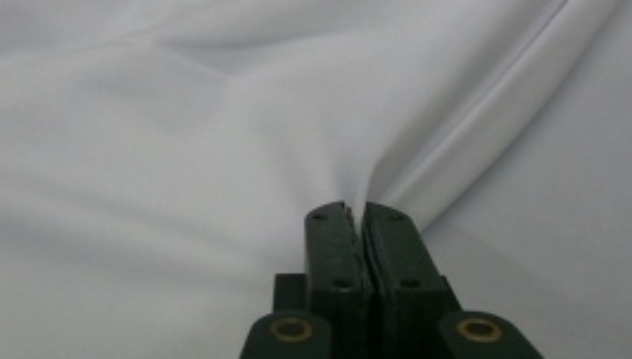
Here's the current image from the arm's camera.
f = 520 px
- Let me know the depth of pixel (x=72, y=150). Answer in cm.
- ~11.7 centimeters
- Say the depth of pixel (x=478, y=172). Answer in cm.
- ~10.0 centimeters
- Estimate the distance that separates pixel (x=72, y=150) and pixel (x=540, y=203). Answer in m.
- ~0.100 meters
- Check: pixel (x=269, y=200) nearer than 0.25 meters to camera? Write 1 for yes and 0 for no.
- 1
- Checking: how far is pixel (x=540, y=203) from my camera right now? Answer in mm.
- ~95 millimeters
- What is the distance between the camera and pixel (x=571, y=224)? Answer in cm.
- ~10.2 centimeters
